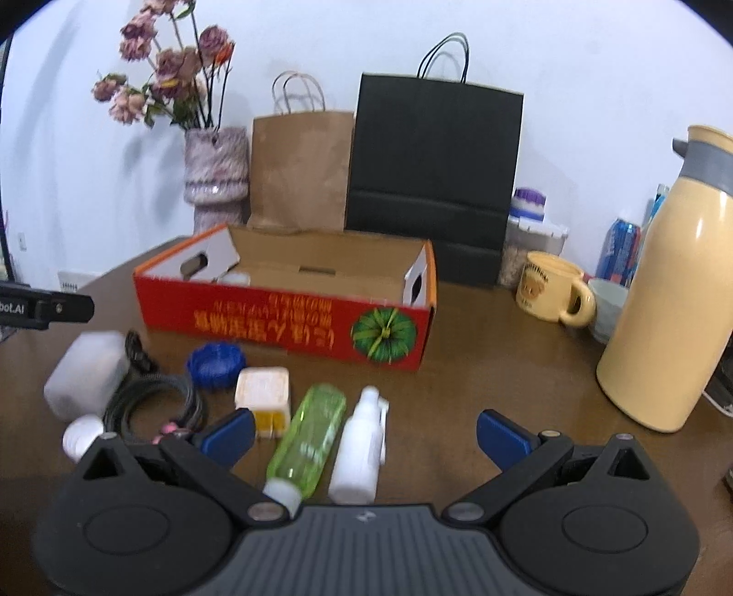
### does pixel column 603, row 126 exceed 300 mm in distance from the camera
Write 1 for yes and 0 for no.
1

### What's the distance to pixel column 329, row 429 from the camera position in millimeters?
223

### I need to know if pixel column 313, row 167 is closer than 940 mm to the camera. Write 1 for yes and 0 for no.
1

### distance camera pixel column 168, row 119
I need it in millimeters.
595

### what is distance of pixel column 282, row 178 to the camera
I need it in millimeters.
567

